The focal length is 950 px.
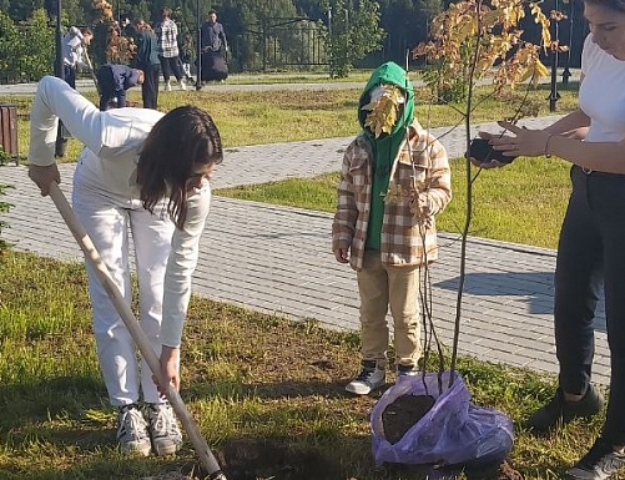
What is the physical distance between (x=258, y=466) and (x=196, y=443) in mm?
410

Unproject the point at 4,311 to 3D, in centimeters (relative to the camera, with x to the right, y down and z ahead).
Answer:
(-175, 40, 554)

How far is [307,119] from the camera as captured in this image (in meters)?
17.3

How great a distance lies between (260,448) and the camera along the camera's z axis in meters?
3.83

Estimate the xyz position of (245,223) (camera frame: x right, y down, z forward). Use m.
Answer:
(-0.59, -0.14, 8.49)

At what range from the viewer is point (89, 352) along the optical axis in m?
5.02

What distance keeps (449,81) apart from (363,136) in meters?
1.07

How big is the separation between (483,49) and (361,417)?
1.76 meters

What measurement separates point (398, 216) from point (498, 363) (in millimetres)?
1169

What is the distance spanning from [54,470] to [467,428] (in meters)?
1.59

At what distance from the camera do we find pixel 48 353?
16.5 feet

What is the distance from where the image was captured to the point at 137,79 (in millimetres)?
12586

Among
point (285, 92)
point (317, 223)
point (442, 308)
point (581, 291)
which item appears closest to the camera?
point (581, 291)

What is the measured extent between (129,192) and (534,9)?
1.74 m

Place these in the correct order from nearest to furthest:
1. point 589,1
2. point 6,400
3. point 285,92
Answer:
point 589,1 → point 6,400 → point 285,92

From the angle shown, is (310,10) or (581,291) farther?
(310,10)

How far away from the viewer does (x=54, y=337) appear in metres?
5.30

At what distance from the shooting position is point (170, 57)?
20874mm

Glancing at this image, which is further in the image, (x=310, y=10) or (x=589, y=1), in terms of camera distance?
(x=310, y=10)

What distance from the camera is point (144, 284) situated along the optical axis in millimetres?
3990

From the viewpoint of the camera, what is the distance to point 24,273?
21.5 feet

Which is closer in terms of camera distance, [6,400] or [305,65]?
[6,400]

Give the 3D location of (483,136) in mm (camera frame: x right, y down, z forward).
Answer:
(611, -370, 3380)
